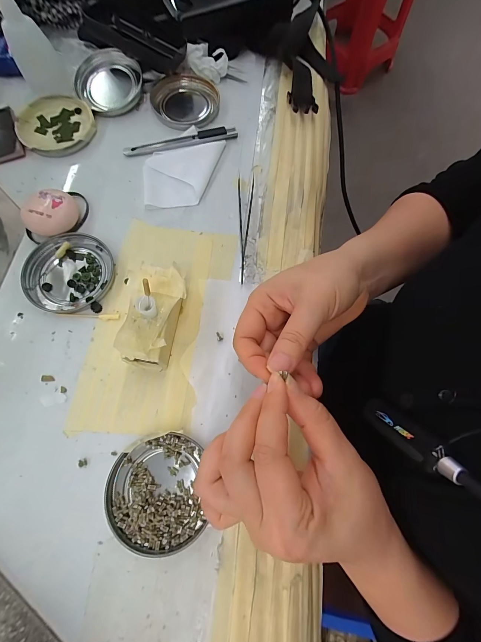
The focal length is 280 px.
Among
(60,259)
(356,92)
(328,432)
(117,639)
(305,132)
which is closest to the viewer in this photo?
(328,432)

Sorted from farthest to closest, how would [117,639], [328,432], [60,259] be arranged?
[60,259] → [117,639] → [328,432]

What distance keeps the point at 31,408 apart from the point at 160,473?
11.9 centimetres

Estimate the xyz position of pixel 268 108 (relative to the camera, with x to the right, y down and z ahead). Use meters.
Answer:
(0.034, -0.256, 0.344)

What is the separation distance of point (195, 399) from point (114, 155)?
27.7 cm

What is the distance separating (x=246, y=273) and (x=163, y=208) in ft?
0.36

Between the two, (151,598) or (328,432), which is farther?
(151,598)

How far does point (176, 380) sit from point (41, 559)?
0.502 feet

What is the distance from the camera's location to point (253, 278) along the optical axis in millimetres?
276

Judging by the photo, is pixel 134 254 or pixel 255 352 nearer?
pixel 255 352

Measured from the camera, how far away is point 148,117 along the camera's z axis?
328 millimetres

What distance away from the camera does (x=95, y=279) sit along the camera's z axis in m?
0.27

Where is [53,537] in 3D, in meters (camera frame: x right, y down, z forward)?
(-0.136, 0.157, 0.207)

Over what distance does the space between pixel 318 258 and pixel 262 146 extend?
0.626 feet

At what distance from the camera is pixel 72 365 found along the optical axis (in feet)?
0.80

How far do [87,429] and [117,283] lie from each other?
129mm

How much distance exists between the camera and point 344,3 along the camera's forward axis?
4.798 feet

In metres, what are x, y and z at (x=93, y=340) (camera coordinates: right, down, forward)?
(-0.130, 0.018, 0.251)

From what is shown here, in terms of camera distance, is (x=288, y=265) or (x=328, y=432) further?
(x=288, y=265)

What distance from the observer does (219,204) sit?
0.30 meters

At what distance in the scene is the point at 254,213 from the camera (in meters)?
0.30

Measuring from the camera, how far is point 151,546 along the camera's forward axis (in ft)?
0.66

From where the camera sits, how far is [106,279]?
0.881 ft
